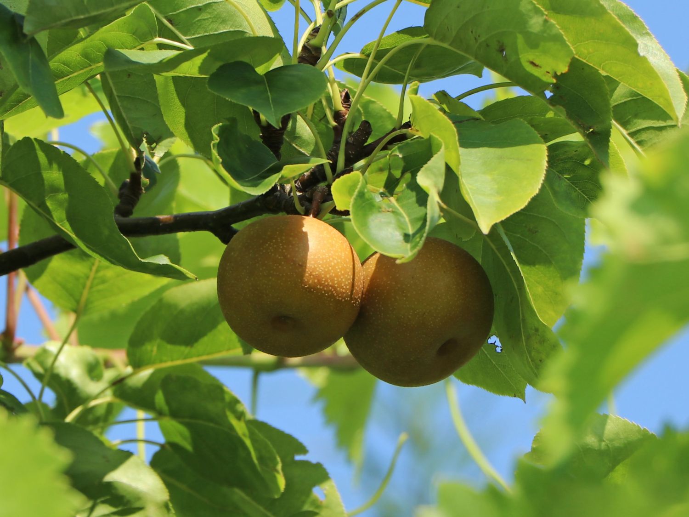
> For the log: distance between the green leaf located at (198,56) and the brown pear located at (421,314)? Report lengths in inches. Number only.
6.6
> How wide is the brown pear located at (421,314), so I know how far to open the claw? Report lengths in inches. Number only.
3.0
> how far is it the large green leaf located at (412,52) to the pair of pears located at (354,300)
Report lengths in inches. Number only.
6.2
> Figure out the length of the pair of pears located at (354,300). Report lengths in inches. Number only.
5.3
